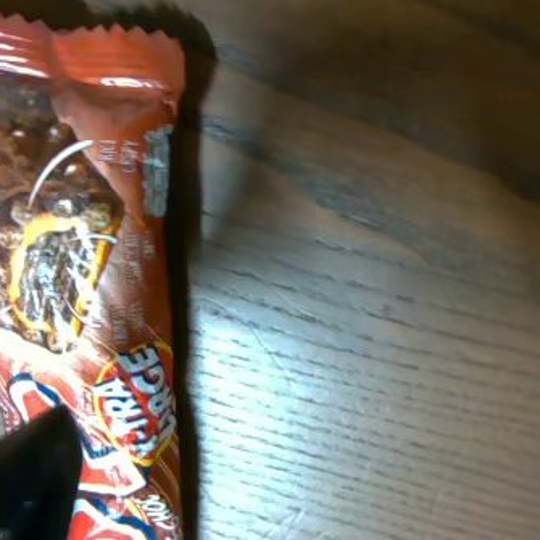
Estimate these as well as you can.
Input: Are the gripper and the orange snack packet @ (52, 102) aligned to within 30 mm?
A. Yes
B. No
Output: B
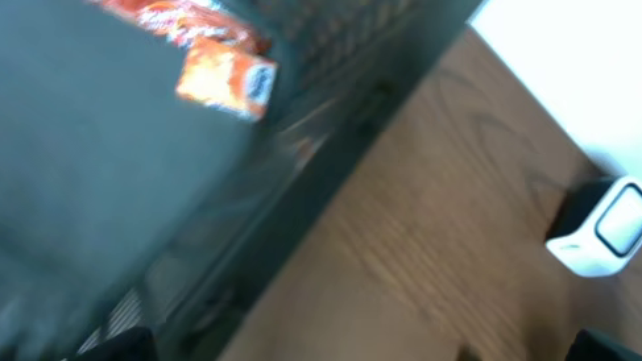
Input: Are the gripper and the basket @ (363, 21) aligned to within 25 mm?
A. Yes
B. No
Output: B
